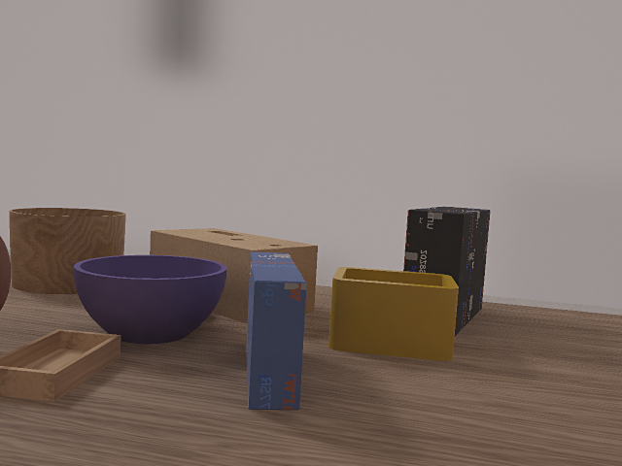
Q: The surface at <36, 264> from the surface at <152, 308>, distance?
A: Roughly 22.8 cm.
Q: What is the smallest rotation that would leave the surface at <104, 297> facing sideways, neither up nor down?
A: Roughly 13°.
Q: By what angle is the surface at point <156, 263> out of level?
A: Roughly 86°.
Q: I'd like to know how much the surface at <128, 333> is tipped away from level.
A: Roughly 47°.
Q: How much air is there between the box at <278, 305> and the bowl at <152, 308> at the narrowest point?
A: Roughly 2.5 cm.
